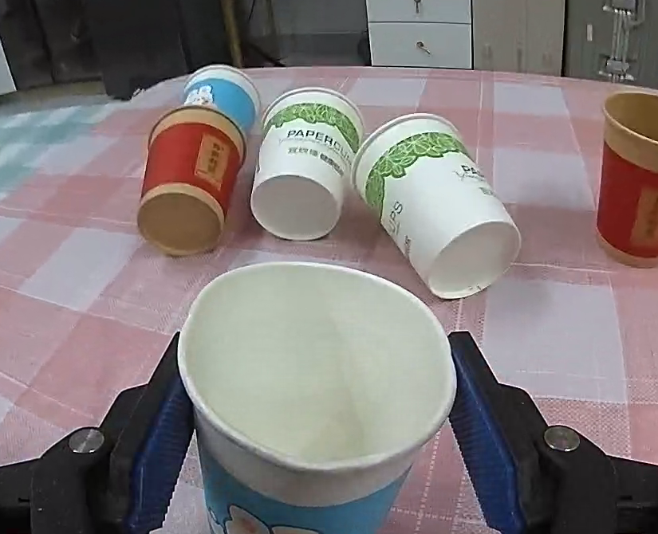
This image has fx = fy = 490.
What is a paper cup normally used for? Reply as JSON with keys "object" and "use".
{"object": "paper cup", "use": "holding drinks"}
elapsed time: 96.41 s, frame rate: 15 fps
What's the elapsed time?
The elapsed time is 96.41 s.
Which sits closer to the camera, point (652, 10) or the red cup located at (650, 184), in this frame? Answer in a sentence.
The nearer to the camera, of point (652, 10) and the red cup located at (650, 184), is the red cup located at (650, 184).
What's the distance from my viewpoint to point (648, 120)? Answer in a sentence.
In this image, the depth of point (648, 120) is roughly 24.8 cm.
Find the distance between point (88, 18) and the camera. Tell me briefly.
Point (88, 18) has a depth from the camera of 189.2 cm.
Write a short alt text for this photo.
A gripper holds a paper cup above a checked tablecloth with several other paper cups on it.
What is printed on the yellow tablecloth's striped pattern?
It's not yellow or striped; it's mostly pink and white checks.
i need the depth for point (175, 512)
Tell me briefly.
In camera coordinates, point (175, 512) has a depth of 17.3 cm.
